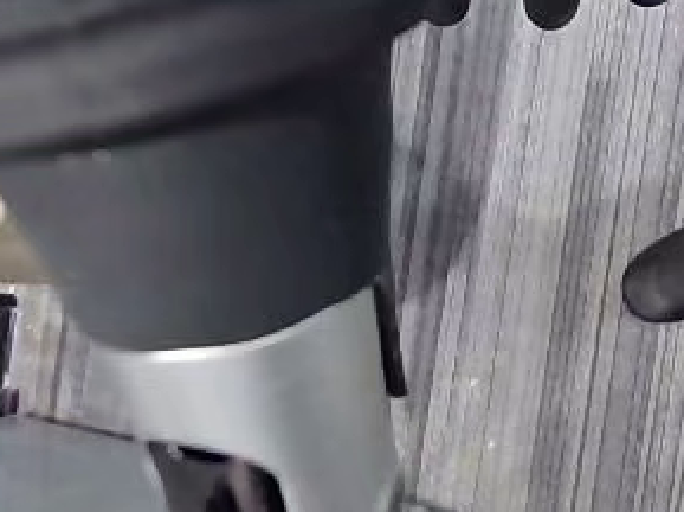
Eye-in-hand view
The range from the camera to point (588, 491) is 58.0 centimetres.
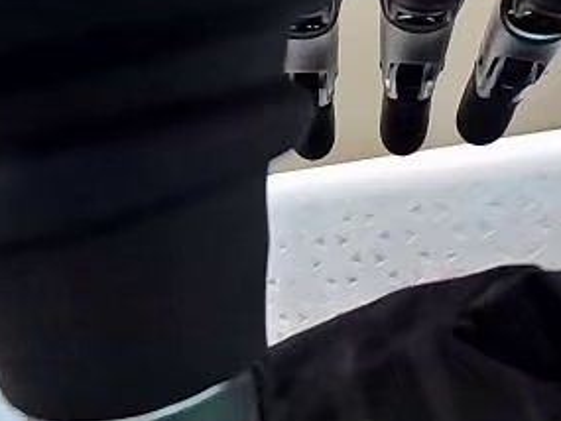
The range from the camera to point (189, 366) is 6.3 centimetres.
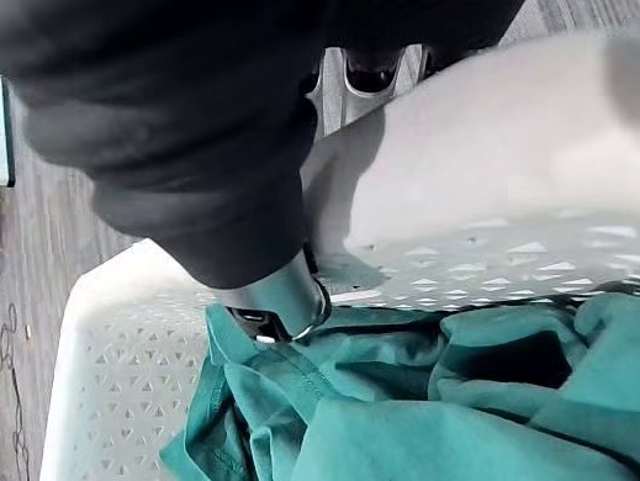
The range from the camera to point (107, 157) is 5.0 centimetres.
